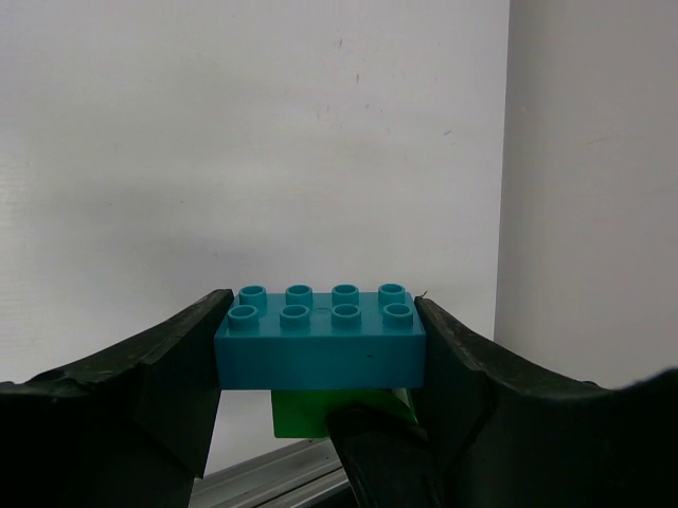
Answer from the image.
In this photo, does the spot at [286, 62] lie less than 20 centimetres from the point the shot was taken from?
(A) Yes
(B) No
(B)
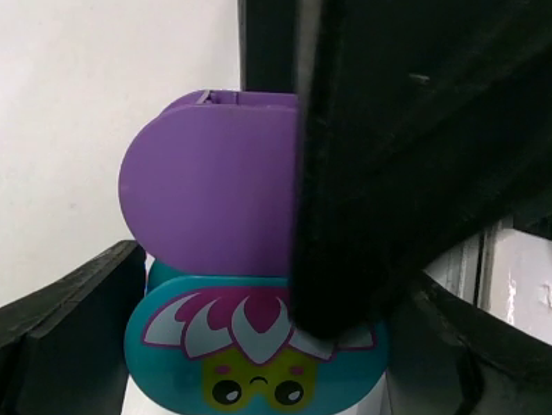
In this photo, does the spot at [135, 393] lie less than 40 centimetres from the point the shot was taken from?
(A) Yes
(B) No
(A)
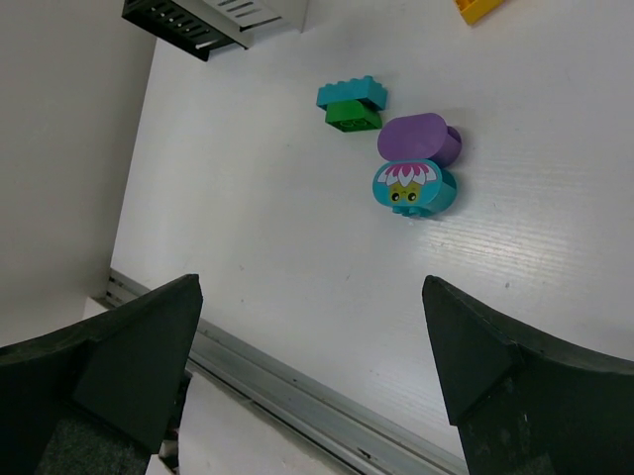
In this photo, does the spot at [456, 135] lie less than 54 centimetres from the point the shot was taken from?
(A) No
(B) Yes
(B)
